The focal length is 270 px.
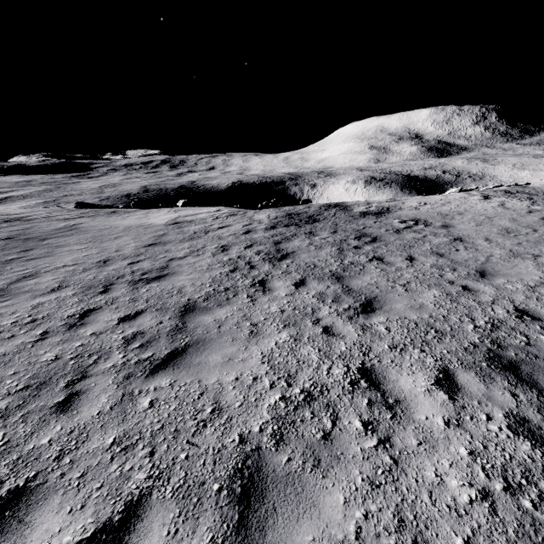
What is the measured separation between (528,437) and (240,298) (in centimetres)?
526

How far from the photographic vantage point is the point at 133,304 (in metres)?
6.32

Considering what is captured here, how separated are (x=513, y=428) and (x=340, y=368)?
2.03m

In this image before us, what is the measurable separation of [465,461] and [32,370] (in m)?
5.84

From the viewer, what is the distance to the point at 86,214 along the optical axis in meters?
20.5

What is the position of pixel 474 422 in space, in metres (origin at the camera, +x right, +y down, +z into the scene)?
(2.35, 1.75, 3.16)

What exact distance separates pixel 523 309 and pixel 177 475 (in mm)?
6970

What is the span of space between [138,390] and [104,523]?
1.62 metres

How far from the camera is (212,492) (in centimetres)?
253

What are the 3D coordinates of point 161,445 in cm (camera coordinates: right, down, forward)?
(-122, 191, 299)

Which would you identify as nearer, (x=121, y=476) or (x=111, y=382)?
(x=121, y=476)

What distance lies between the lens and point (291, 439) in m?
3.05

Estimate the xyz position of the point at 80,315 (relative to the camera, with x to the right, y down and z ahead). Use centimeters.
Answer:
(-410, 94, 582)

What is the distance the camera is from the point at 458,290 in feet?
21.9

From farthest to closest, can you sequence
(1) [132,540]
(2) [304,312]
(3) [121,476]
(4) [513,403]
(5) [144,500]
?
(2) [304,312], (4) [513,403], (3) [121,476], (5) [144,500], (1) [132,540]

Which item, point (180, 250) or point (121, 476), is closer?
point (121, 476)

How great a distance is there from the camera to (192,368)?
13.9 ft

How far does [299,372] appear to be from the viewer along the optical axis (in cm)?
411

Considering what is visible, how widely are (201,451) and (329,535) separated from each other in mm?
1432

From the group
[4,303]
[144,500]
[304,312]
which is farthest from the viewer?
[4,303]

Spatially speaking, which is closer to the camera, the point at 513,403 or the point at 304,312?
the point at 513,403

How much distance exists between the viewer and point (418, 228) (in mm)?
12484

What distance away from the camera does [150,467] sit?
2.76m
